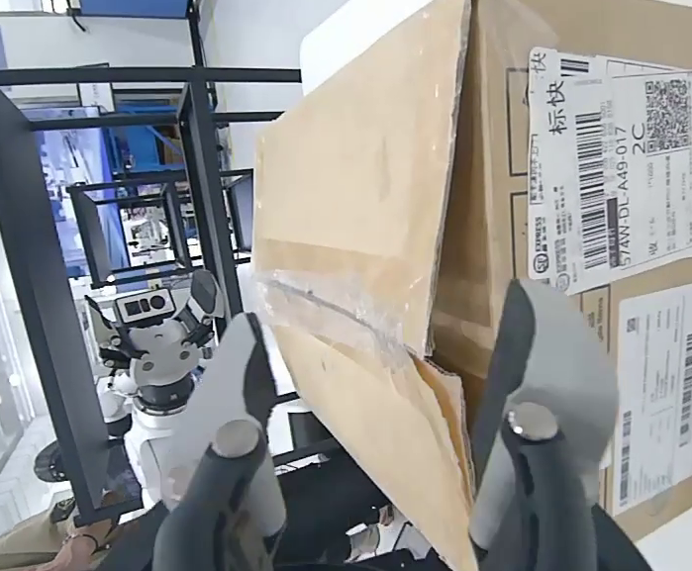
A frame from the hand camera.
The white shipping label near (x=637, y=166) appears at a camera distance of 6.9 in.
The distance separating the cardboard box near (x=367, y=166) and the white shipping label near (x=637, y=166) is roughly 4.3 in.
In this photo, of the cardboard box near (x=367, y=166) and pixel (x=646, y=543), the one closer to the camera is the cardboard box near (x=367, y=166).
Judging by eye, pixel (x=208, y=491) is 2.9 in from the camera.
Between pixel (x=484, y=312) and pixel (x=26, y=256), the one more in the foreground is pixel (x=484, y=312).
